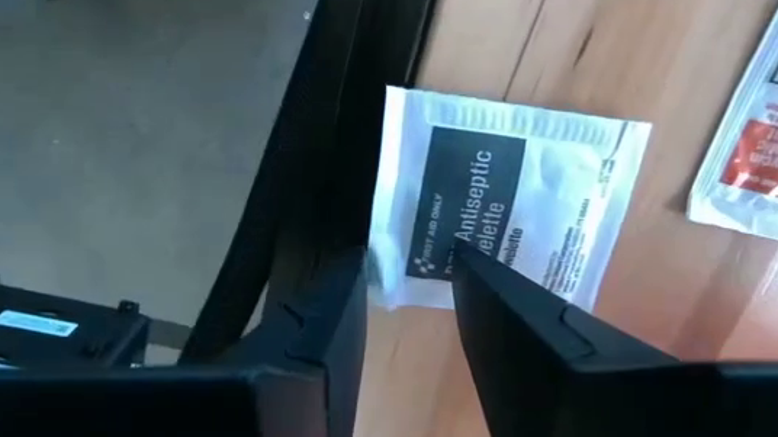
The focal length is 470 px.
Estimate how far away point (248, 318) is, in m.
0.109
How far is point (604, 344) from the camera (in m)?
0.062
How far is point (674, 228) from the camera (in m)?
0.103
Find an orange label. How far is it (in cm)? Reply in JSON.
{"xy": [777, 160], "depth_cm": 9.8}
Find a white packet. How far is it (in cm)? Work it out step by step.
Pixel: (505, 176)
Edges: (375, 195), (619, 227)
Span in pixels = √((619 - 375)² + (227 - 195)²) = 246 px
True span ≈ 5.3 cm
Distance = focal length · true span / span in pixels = 470 · 5.3 / 246 = 10.1 cm
